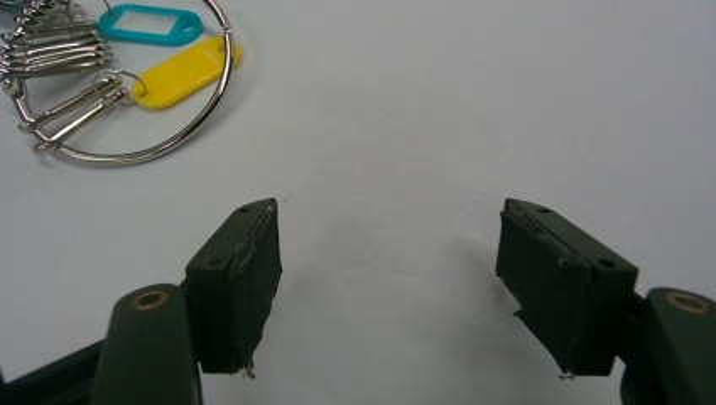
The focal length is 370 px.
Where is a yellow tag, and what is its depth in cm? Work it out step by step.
Pixel: (178, 78)
Edges: (135, 100), (221, 54)
Apparent size = sqrt((221 - 135)^2 + (100 - 54)^2) = 98 px
Actual size: about 3.9 cm
Distance from the camera = focal length * actual size / apparent size = 370 * 3.9 / 98 = 14.7 cm
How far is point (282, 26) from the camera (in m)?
0.17
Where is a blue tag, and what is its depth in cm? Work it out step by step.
Pixel: (188, 27)
Edges: (100, 19), (201, 31)
Apparent size = sqrt((201 - 100)^2 + (31 - 19)^2) = 102 px
Actual size: about 4.9 cm
Distance from the camera = focal length * actual size / apparent size = 370 * 4.9 / 102 = 17.8 cm
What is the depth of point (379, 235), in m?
0.12
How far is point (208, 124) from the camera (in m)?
0.14
